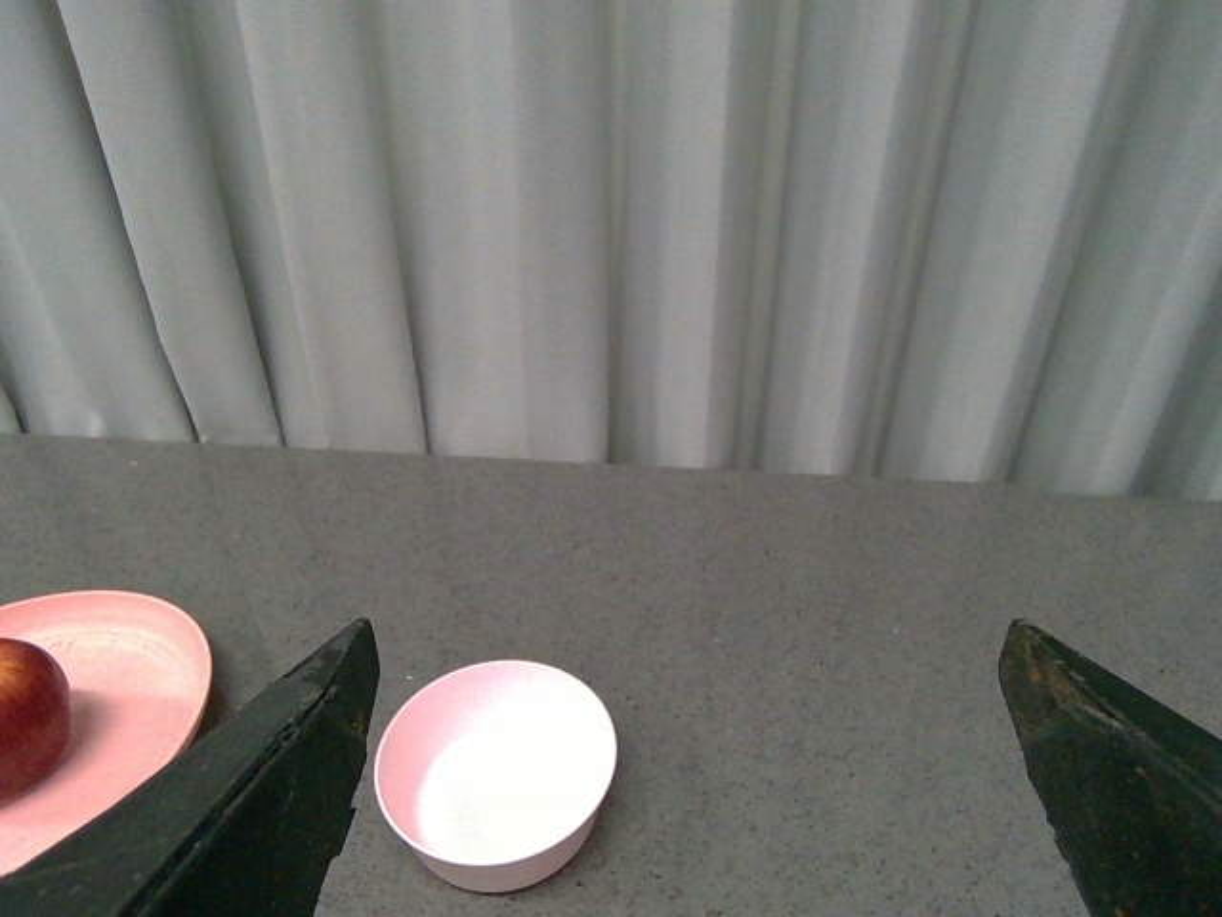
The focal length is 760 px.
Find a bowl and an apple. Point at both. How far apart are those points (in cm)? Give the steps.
Bowl: at (495, 772), depth: about 43.1 cm
Apple: at (29, 717), depth: about 39.3 cm
Difference across the image: about 24.2 cm
Depth difference = 43.1 - 39.3 = 3.8 cm
Straight-line distance = sqrt(difference across the image^2 + depth difference^2) = sqrt(24.2^2 + 3.8^2) = 24.5 cm
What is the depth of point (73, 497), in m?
0.67
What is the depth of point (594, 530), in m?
0.63
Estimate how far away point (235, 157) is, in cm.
61.5
